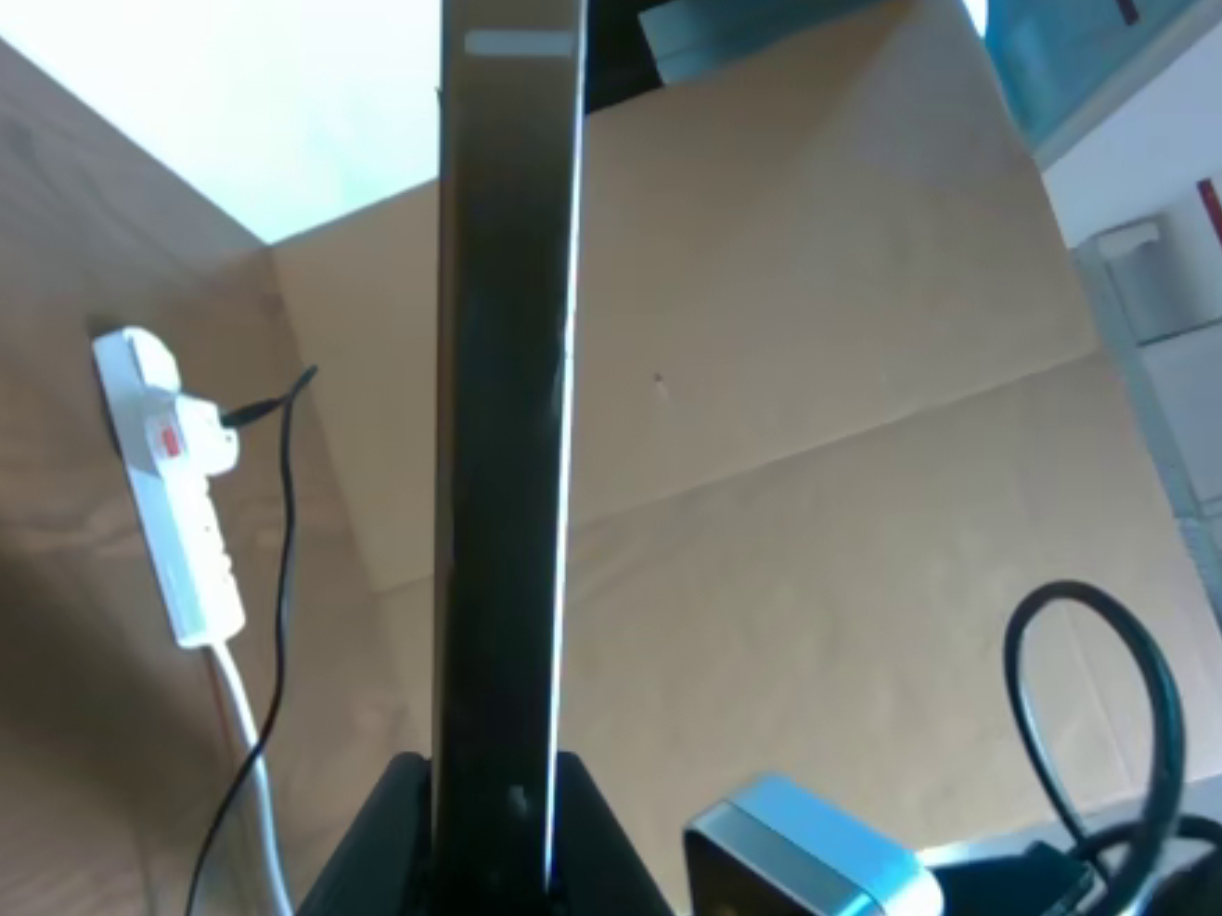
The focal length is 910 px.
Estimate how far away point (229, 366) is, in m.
0.795
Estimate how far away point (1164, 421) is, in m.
2.590
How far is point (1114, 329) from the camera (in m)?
2.667
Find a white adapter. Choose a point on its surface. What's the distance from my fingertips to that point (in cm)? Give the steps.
Where the fingertips would meet: at (477, 803), depth ≈ 9.5 cm
White adapter: at (179, 444), depth ≈ 54.1 cm
Ahead = object depth - fingertip depth = 54.1 - 9.5 = 44.6 cm
Right of the fingertips ≈ -18.2 cm
Down from the fingertips ≈ -5.7 cm
Distance = √(ahead² + right² + down²) = √(44.6² + (-18.2)² + (-5.7)²) = 48.5 cm
